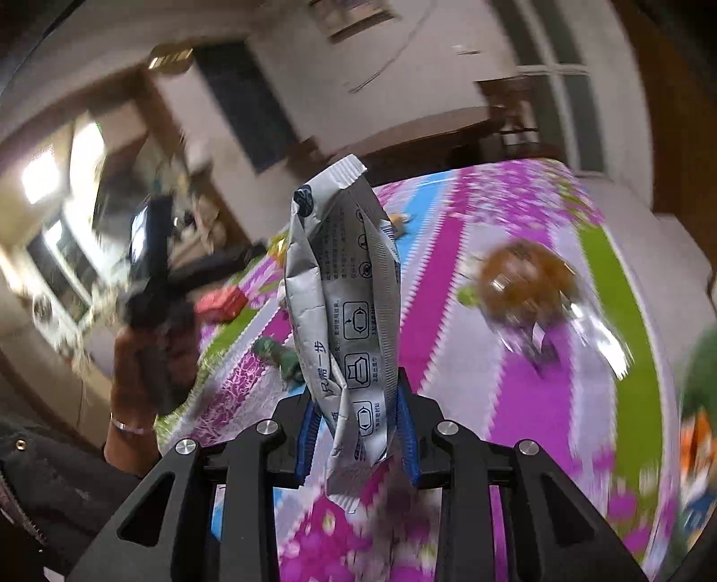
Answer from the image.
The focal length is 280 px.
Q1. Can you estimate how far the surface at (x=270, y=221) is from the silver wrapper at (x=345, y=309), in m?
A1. approx. 1.963 m

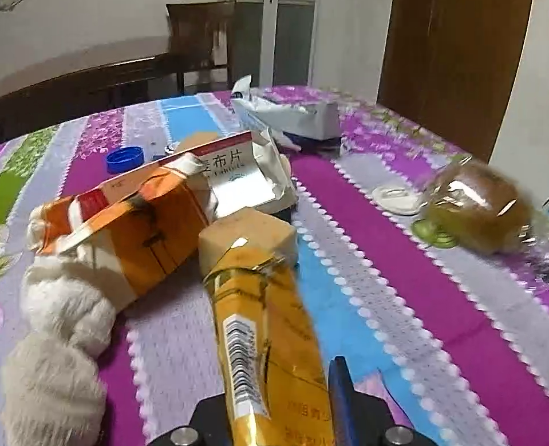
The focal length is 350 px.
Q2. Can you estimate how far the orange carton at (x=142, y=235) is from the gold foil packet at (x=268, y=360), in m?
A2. approx. 0.103 m

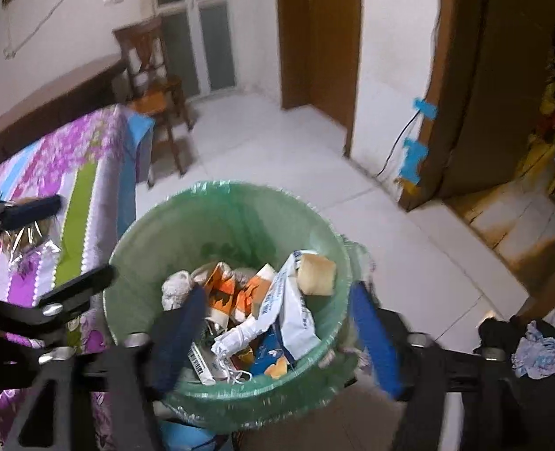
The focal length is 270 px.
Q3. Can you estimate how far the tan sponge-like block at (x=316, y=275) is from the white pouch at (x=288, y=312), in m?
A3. approx. 0.044 m

